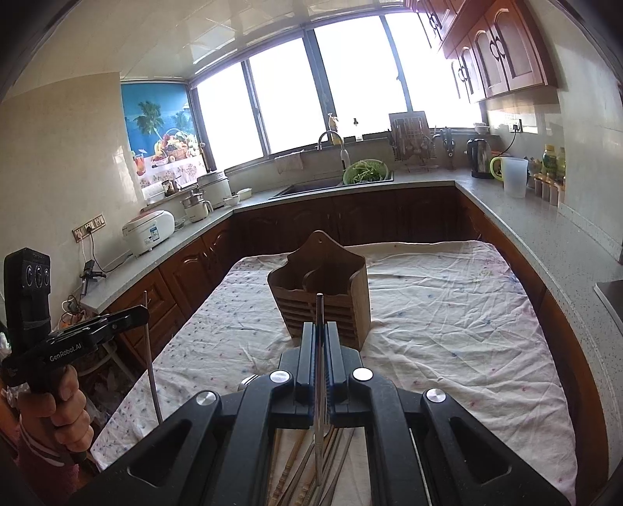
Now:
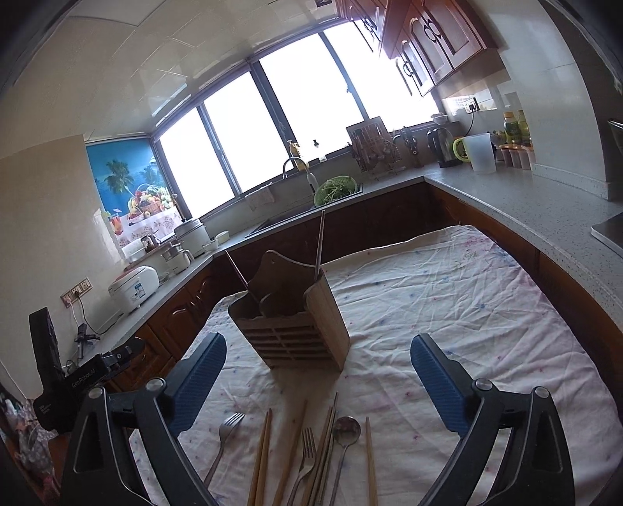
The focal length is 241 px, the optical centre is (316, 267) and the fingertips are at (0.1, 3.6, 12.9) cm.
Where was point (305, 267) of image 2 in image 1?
[350, 253]
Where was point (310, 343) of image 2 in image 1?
[341, 322]
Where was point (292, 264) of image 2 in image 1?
[338, 248]
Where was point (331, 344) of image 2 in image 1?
[358, 326]
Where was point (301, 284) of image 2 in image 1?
[342, 267]
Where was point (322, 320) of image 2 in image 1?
[357, 304]
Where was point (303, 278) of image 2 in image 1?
[344, 261]
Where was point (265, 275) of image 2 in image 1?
[310, 252]
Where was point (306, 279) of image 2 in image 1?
[346, 263]
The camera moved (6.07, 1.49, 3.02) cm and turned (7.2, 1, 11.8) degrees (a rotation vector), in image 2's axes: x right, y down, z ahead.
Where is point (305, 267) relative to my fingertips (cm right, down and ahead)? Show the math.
Match in image 1: (350, 253)
Lens distortion: small
With the camera's turn undone = (350, 253) rotated by (-7.2, -1, -11.8) degrees = (345, 277)
Shift in x = 345 - 305 = 40 px
Pixels from centre = 345 - 316 = 29 px
Depth = (focal length * move right - pixels from centre * move ahead) / shift = (241 * 6.07 - 29 * 3.02) / 40 = (1462.87 - 87.58) / 40 = 1375.29 / 40 = 34.4 cm
Right of the camera = (x - centre x) * depth / focal length = (305 - 316) * 34.4 / 241 = -1.6 cm
Down from the camera = (y - centre y) * depth / focal length = (267 - 267) * 34.4 / 241 = 0.0 cm
From the fingertips = (right, down, depth) - fingertips = (-1.6, 0.0, 34.4) - (0.1, 3.6, 12.9) = (-1.7, -3.6, 21.5) cm
Between the fingers? no
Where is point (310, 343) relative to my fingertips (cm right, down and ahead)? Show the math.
Match in image 1: (341, 322)
Lens distortion: small
With the camera's turn undone = (341, 322) rotated by (-7.2, -1, -11.8) degrees = (352, 348)
Shift in x = 352 - 310 = 42 px
Pixels from centre = 352 - 316 = 36 px
Depth = (focal length * move right - pixels from centre * move ahead) / shift = (241 * 6.07 - 36 * 3.02) / 42 = (1462.87 - 108.72) / 42 = 1354.15 / 42 = 32.2 cm
Right of the camera ~ -0.8 cm
Down from the camera ~ 10.5 cm
From the fingertips = (right, down, depth) - fingertips = (-0.8, 10.5, 32.2) - (0.1, 3.6, 12.9) = (-0.9, 6.9, 19.3) cm
Between the fingers? no
